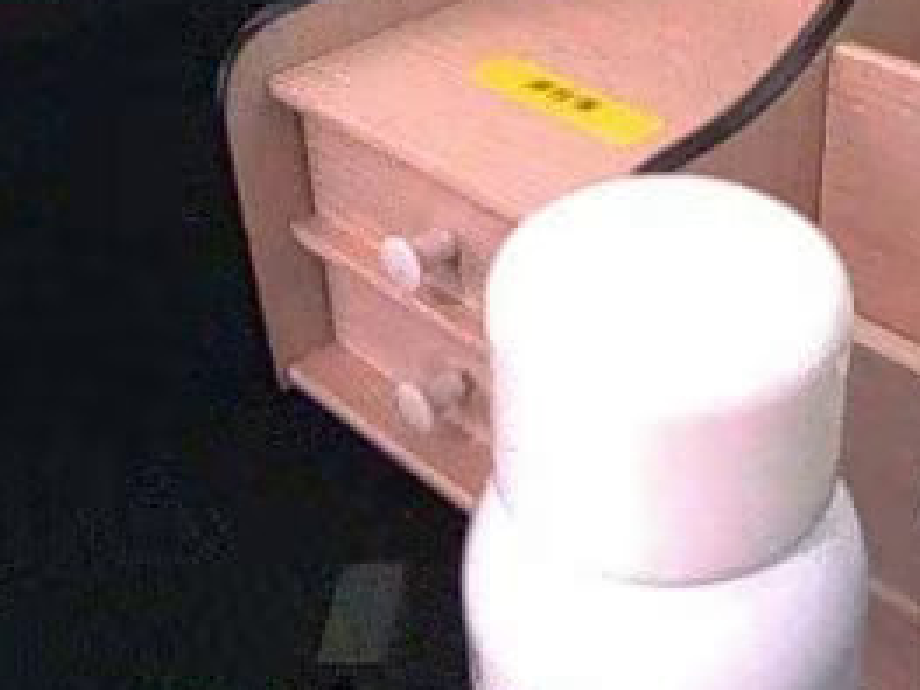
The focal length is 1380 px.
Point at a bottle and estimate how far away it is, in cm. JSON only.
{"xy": [666, 541], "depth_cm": 12.9}
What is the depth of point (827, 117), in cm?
27.5
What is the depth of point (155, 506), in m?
0.311
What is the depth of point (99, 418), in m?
0.338
